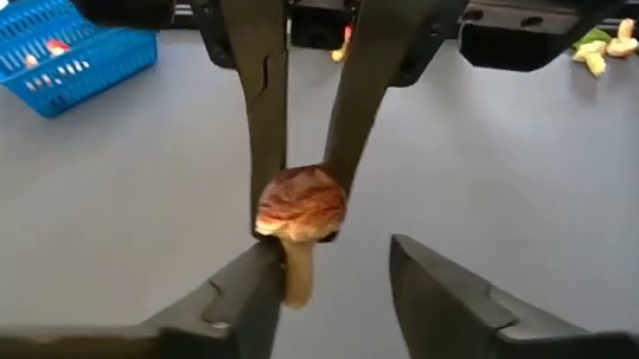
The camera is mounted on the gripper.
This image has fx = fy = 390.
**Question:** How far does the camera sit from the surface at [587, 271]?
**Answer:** Roughly 0.274 m from the viewpoint.

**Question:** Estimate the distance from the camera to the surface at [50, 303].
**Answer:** 0.250 m.

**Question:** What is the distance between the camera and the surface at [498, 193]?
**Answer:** Around 0.312 m.

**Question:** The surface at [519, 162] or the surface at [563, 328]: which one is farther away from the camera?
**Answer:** The farther one is the surface at [519, 162].

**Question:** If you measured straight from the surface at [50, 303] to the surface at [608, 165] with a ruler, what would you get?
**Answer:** Somewhere around 0.447 m.

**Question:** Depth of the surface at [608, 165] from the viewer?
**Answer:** I'd estimate 0.333 m.

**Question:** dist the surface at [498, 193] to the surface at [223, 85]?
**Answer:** Close to 0.272 m.

